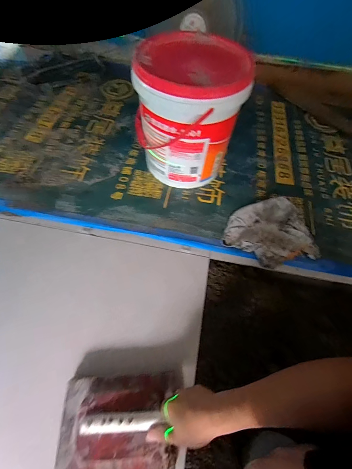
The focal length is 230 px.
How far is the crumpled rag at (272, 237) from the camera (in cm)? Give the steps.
Endpoints: (222, 238), (314, 238)
True size ≈ 28.8 cm
Size in pixels = 314 − 222 = 92 px
Depth = focal length × true size / size in pixels = 230 × 28.8 / 92 = 72.0 cm
